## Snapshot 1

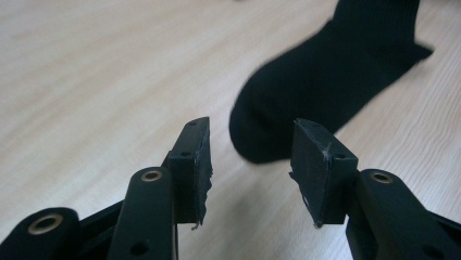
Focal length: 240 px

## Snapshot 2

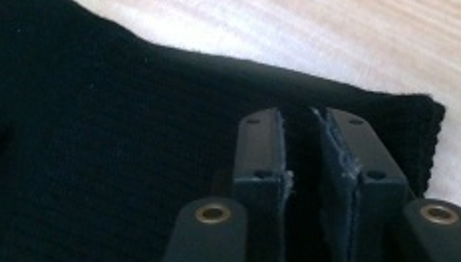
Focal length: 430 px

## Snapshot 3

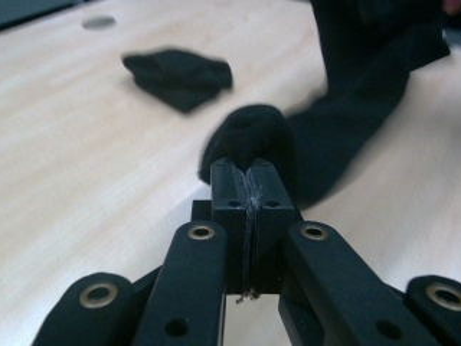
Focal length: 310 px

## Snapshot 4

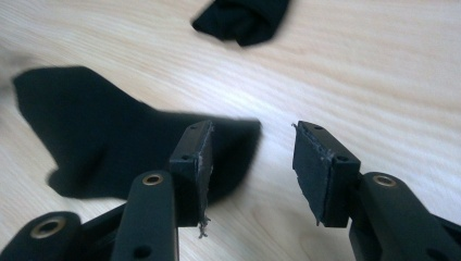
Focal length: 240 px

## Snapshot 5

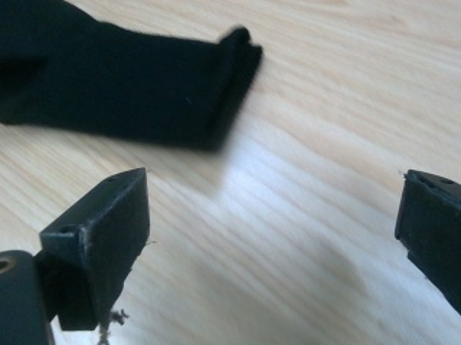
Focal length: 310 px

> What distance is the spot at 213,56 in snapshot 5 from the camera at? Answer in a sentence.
Measured from the camera, the spot at 213,56 in snapshot 5 is 166 millimeters away.
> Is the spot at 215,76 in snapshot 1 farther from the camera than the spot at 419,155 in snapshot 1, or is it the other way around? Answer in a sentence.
Of the spot at 215,76 in snapshot 1 and the spot at 419,155 in snapshot 1, the camera is farther from the spot at 215,76 in snapshot 1.
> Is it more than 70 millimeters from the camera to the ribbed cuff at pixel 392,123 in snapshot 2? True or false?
true
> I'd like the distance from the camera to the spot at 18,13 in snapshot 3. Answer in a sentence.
The depth of the spot at 18,13 in snapshot 3 is 1333 millimeters.
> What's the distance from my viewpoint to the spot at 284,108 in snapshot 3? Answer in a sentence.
From the lens, the spot at 284,108 in snapshot 3 is about 303 millimeters away.
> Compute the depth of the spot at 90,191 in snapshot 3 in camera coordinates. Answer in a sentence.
The range from the camera to the spot at 90,191 in snapshot 3 is 229 millimeters.
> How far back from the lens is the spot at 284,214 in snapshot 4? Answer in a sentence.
The spot at 284,214 in snapshot 4 lies at roughly 138 millimeters from the camera.
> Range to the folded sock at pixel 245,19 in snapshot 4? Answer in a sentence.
From where the picture was taken, the folded sock at pixel 245,19 in snapshot 4 is about 206 millimeters away.
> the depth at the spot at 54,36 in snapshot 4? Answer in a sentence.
Seen from the camera, the spot at 54,36 in snapshot 4 lies at a depth of 298 millimeters.
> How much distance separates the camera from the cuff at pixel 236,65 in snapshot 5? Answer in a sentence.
The cuff at pixel 236,65 in snapshot 5 lies at roughly 164 millimeters from the camera.
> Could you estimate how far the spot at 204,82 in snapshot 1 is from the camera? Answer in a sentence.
Relative to the camera, the spot at 204,82 in snapshot 1 sits at a depth of 189 millimeters.
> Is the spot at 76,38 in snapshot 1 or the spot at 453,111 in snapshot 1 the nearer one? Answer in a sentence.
In the depth comparison of the spot at 76,38 in snapshot 1 and the spot at 453,111 in snapshot 1, the closer one is the spot at 453,111 in snapshot 1.
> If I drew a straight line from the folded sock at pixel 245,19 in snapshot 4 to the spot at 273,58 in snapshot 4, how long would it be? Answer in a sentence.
The folded sock at pixel 245,19 in snapshot 4 and the spot at 273,58 in snapshot 4 sit about 44 millimeters from each other.
